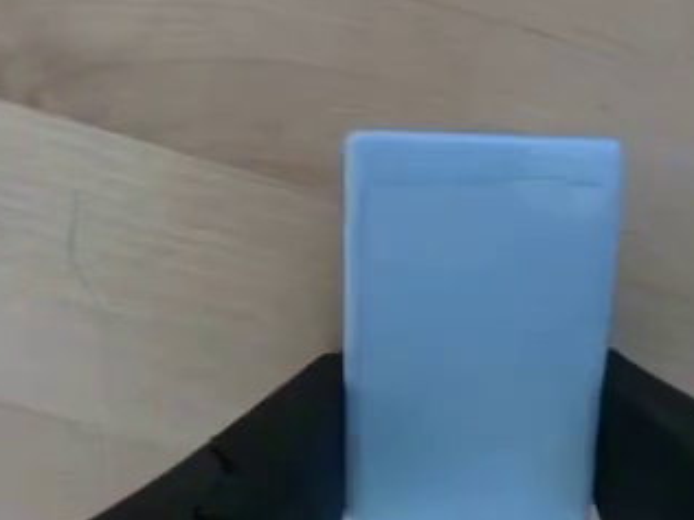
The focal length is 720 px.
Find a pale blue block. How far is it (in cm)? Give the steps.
Pixel: (479, 211)
Edge pixels: (347, 354), (606, 359)
Span in pixels = sqrt((606 - 347)^2 + (359 - 354)^2) = 259 px
Real span ≈ 3.3 cm
Depth = focal length * real span / span in pixels = 720 * 3.3 / 259 = 9.2 cm
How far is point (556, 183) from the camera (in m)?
0.087
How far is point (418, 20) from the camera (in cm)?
9.7
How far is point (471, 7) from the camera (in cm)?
9.7
